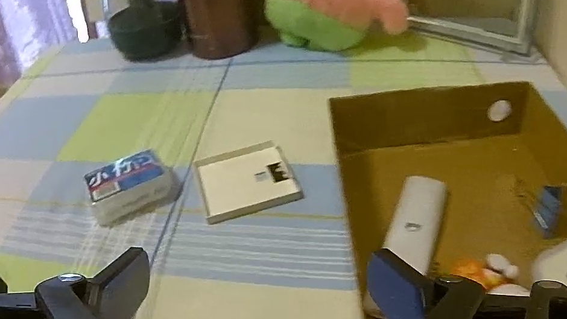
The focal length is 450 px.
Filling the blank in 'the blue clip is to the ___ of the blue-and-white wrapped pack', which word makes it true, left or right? right
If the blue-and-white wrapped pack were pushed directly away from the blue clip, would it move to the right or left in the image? left
